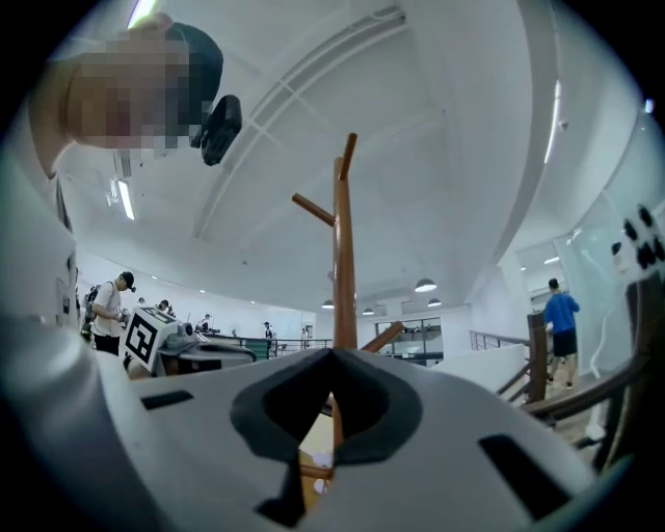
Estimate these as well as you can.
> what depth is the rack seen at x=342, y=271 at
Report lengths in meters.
0.23 metres
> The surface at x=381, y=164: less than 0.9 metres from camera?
Nope
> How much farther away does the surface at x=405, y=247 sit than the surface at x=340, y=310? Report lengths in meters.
3.64 metres
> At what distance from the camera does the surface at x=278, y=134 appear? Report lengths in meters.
1.67 metres
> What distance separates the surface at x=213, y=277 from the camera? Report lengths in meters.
3.75 metres
